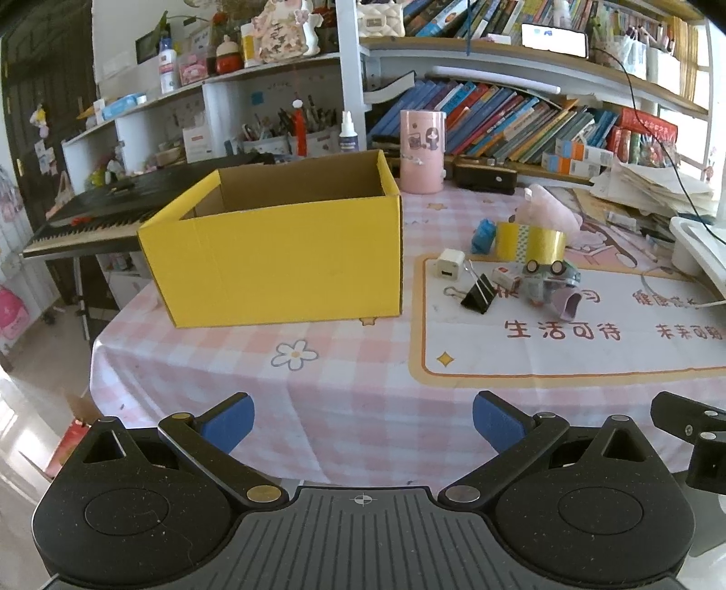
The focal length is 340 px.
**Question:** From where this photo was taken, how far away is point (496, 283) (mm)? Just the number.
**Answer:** 357

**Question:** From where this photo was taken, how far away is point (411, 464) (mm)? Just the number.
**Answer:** 295

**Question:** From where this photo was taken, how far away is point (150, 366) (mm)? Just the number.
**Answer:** 298

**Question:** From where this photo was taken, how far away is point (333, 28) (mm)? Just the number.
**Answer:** 562

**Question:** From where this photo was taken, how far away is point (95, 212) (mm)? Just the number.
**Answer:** 715

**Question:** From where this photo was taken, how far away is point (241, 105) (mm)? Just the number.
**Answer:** 861

